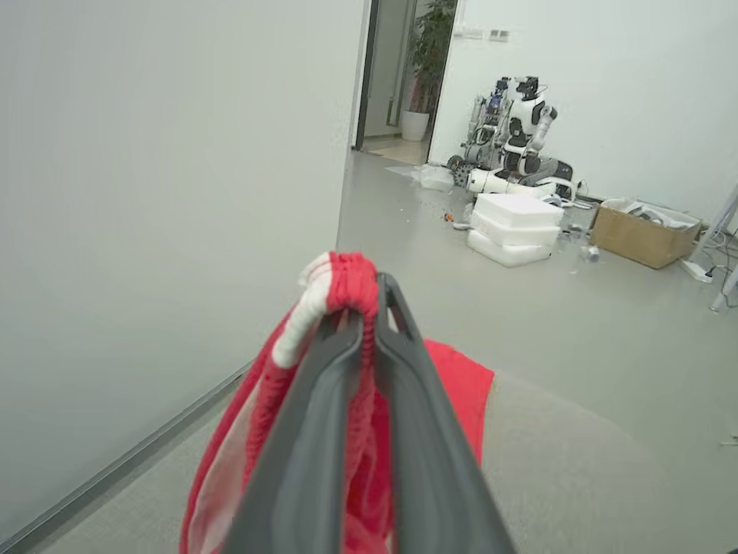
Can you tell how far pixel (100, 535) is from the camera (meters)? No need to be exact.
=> Pixel (100, 535) sits about 0.31 metres away.
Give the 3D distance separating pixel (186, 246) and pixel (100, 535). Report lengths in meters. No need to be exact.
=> It's about 0.45 metres.
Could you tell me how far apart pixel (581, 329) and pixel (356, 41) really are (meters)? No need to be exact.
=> I'd say 1.35 metres.
